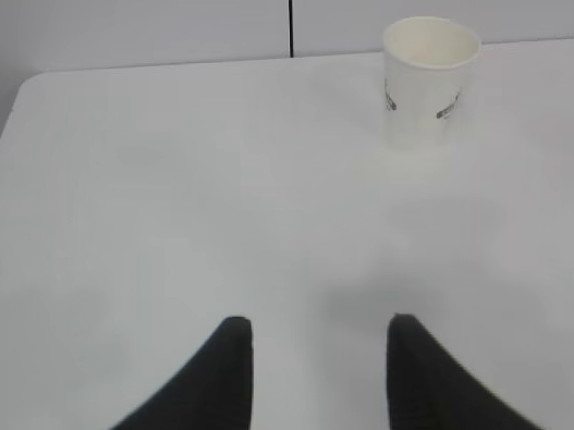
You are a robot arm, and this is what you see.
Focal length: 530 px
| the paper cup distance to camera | 16.4 inches. |
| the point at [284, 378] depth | 13.6 inches. |
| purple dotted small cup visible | No. |
